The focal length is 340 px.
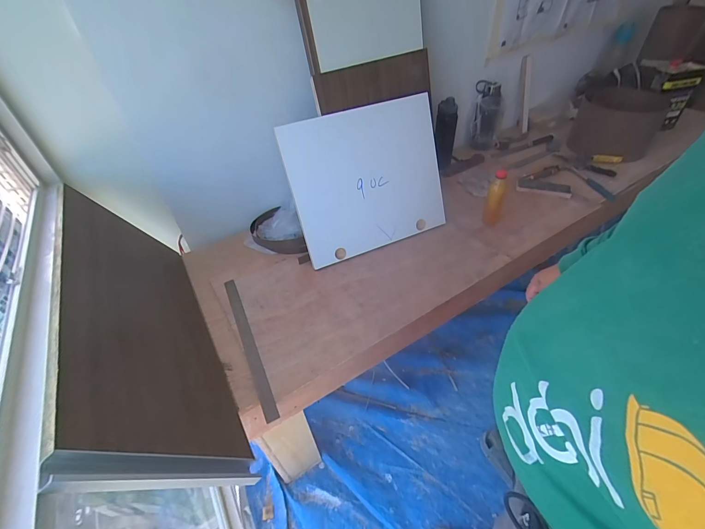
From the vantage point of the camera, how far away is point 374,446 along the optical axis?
1.251 m

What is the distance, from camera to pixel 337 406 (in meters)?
1.359

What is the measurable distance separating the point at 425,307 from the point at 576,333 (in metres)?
0.633

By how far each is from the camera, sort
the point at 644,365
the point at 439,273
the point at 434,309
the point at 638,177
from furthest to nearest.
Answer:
the point at 638,177 → the point at 439,273 → the point at 434,309 → the point at 644,365

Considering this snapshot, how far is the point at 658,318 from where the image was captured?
19.4 cm

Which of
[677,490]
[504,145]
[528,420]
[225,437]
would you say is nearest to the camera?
[677,490]

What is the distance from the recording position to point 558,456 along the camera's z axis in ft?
0.900

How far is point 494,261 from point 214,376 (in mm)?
793

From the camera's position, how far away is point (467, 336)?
1575mm

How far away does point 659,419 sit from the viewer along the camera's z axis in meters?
0.168

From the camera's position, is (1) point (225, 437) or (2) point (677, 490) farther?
(1) point (225, 437)

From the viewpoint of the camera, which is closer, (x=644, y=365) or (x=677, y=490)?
(x=677, y=490)

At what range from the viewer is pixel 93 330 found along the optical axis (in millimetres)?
546

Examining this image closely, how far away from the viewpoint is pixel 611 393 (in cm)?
20.6

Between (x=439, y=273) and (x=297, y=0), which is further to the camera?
(x=439, y=273)

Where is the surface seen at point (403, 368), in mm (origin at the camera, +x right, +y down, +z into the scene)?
(218, 445, 1450)

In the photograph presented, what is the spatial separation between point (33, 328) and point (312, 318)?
522 mm

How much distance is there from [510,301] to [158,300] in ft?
4.862

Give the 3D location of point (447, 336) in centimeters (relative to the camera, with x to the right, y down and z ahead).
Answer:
(44.2, 33.7, 158.1)

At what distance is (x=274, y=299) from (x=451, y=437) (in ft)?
2.796

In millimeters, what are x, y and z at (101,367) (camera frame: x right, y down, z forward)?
(-376, 154, 507)

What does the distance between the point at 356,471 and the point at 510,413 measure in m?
1.035

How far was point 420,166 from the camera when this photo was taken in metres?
1.018
